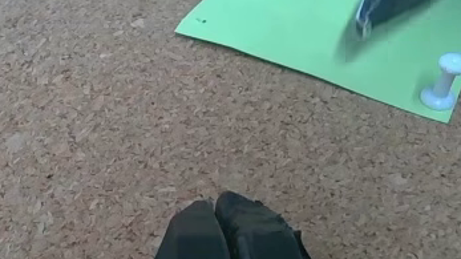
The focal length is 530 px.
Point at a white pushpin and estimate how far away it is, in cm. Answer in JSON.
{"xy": [439, 96], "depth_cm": 12.3}
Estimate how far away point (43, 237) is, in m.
0.11
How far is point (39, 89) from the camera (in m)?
0.14
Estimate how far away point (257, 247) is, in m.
0.07
